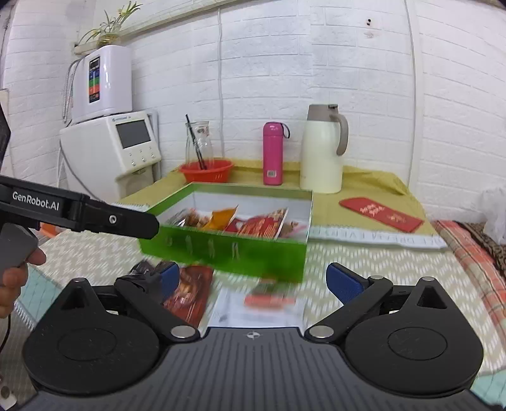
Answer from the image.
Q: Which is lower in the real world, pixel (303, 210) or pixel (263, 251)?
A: Pixel (303, 210).
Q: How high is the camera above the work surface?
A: About 0.220 m.
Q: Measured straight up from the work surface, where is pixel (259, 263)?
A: About 0.029 m.
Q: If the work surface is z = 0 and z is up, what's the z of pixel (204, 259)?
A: About 0.019 m.
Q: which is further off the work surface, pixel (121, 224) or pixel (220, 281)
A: Pixel (121, 224).
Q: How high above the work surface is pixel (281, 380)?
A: About 0.173 m.
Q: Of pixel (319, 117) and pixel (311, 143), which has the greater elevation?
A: Pixel (319, 117).
